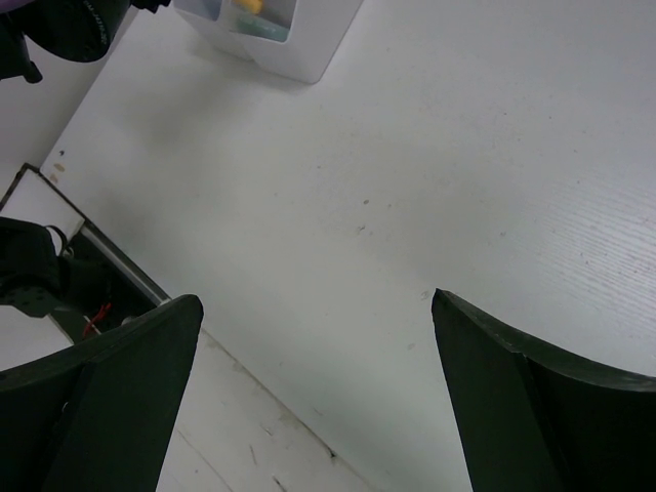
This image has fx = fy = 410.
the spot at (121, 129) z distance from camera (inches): 23.0
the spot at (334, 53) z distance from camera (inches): 18.1
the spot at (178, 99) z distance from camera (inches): 21.6
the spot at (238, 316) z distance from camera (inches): 16.7
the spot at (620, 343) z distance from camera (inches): 11.4
